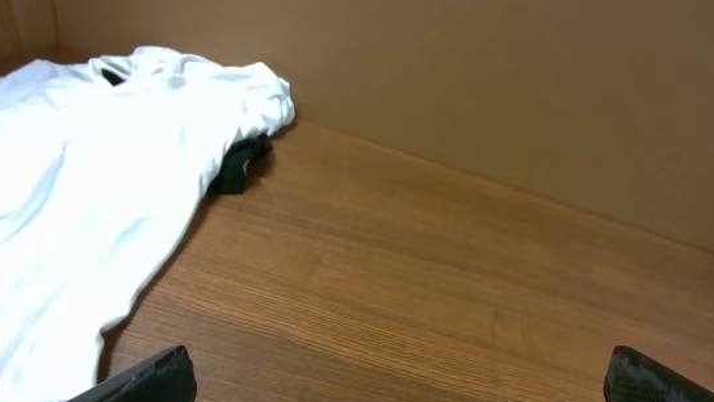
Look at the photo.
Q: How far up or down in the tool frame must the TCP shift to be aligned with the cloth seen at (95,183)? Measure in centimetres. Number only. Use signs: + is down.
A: 5.4
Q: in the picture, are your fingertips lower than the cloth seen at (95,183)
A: yes
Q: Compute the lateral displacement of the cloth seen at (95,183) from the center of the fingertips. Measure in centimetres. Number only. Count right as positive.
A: -25.1
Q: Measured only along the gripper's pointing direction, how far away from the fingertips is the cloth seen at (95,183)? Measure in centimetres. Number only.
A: 24.8
